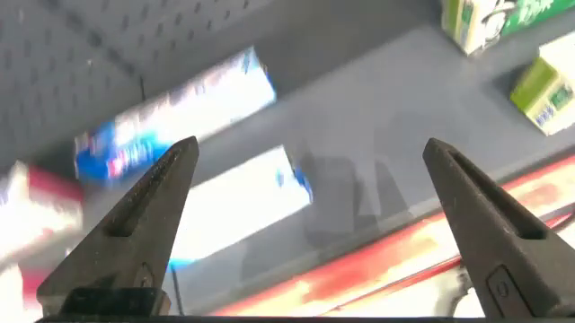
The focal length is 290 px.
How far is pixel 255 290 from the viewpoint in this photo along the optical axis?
224 millimetres

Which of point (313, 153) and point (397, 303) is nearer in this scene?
point (397, 303)

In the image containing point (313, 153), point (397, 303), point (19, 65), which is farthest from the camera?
point (19, 65)

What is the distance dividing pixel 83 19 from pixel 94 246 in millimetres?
320

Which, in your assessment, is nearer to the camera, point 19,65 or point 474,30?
point 474,30

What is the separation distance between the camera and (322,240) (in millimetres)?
223

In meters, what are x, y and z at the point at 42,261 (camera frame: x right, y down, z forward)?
(-0.245, 0.097, 0.289)

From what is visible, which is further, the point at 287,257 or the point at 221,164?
the point at 221,164

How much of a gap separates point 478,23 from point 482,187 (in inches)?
7.42

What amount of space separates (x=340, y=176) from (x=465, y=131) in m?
0.10

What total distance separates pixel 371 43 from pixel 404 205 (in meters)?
0.16

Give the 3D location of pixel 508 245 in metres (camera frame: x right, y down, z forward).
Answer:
(0.058, 0.021, 0.076)

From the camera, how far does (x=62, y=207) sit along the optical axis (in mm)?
287

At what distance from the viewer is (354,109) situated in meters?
0.26

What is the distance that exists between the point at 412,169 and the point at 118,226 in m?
0.20

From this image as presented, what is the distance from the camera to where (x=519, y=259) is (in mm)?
72

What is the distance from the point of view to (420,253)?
8.23 inches

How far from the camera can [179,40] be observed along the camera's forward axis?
0.35 m

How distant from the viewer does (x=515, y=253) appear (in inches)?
2.89

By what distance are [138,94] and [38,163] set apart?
0.505ft

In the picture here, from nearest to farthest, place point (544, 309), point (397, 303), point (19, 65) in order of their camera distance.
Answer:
point (544, 309)
point (397, 303)
point (19, 65)

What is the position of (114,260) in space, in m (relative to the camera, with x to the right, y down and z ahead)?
(-0.042, 0.024, 0.071)

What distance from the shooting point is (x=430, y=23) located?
0.893ft
